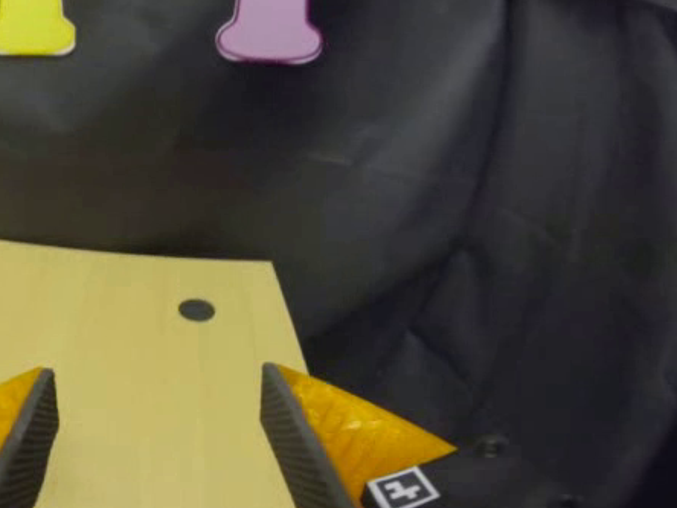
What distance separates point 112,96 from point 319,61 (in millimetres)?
316

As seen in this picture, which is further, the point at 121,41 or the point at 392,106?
the point at 392,106

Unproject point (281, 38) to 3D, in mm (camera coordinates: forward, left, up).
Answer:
(657, 63, 345)

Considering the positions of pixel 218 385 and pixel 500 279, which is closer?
pixel 218 385

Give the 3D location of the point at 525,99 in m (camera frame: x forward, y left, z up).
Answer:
(0.830, -0.360, 0.287)

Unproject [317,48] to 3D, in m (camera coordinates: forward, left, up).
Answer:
(0.682, 0.012, 0.336)

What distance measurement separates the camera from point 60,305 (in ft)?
2.07

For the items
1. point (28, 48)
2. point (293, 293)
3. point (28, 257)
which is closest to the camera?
point (28, 48)

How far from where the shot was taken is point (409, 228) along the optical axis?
92.8 cm

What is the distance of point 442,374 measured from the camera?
42.52 inches

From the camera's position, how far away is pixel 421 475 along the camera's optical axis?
3.64 inches

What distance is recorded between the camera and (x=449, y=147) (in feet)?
2.80

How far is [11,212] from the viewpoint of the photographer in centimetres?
69.8

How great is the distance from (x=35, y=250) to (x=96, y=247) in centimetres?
10.8

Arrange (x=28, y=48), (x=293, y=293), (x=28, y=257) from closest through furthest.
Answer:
(x=28, y=48) → (x=28, y=257) → (x=293, y=293)

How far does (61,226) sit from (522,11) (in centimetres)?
92.6

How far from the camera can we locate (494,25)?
76.8 cm

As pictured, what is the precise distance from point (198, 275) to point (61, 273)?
0.732ft

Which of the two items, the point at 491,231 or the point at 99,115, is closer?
the point at 99,115

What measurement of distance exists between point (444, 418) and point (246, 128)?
82.4 centimetres

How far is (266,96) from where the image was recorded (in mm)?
707

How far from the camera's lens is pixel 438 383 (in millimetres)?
1091

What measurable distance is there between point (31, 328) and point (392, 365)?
80.9 centimetres
